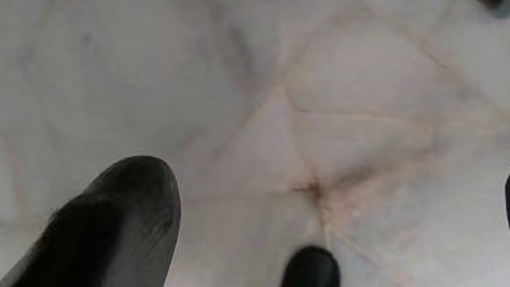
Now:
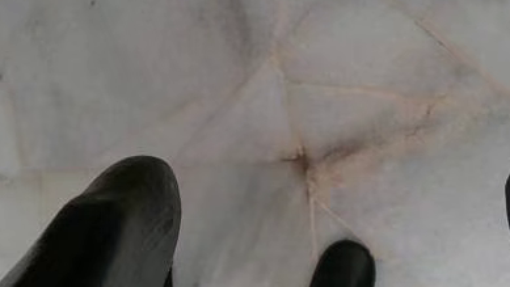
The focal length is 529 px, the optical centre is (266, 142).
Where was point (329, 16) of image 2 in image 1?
[333, 44]
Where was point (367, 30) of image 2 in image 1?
[371, 57]
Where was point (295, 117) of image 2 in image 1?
[304, 146]
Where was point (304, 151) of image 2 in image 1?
[316, 180]
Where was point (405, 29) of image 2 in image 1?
[409, 54]
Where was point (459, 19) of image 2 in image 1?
[460, 42]
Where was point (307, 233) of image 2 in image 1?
hidden
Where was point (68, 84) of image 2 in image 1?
[66, 122]
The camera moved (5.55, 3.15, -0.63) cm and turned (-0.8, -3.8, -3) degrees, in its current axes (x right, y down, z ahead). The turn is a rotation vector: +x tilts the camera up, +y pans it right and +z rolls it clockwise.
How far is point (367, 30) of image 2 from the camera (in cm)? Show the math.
Match in image 1: (371, 57)
Lens distortion: small
Without the rotation = (371, 57) rotated by (0.8, 3.8, 3) degrees = (413, 55)
Parallax in x = 413 − 367 = 46 px
Pixels from centre = 413 − 266 = 147 px
Depth = (focal length × move right − pixels from centre × move ahead) ÷ parallax = (529 × 5.55 − 147 × (-0.63)) ÷ 46 = (2935.95 − (-92.61)) ÷ 46 = 3028.56 ÷ 46 = 65.8 cm
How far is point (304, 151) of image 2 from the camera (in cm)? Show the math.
Match in image 1: (316, 180)
Lens distortion: small
Without the rotation = (316, 180) rotated by (0.8, 3.8, 3) degrees = (350, 176)
Parallax in x = 350 − 304 = 46 px
Pixels from centre = 350 − 266 = 84 px
Depth = (focal length × move right − pixels from centre × move ahead) ÷ parallax = (529 × 5.55 − 84 × (-0.63)) ÷ 46 = (2935.95 − (-52.92)) ÷ 46 = 2988.87 ÷ 46 = 65.0 cm
